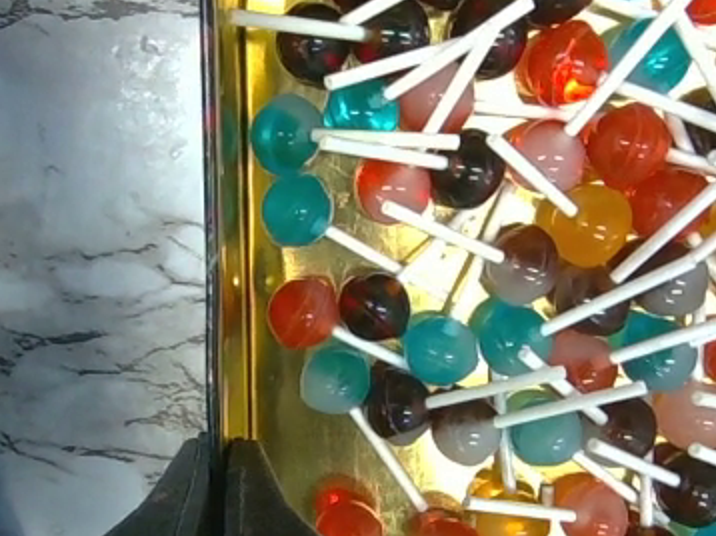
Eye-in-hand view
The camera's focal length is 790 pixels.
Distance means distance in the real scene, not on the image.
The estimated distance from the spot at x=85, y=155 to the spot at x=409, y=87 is seven centimetres.
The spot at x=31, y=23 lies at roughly sixteen centimetres from the camera.
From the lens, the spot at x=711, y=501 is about sixteen centimetres away.
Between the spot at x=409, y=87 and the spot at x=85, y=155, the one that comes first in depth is the spot at x=409, y=87.
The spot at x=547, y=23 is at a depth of fifteen centimetres.
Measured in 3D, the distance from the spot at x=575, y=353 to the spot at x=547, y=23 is six centimetres.
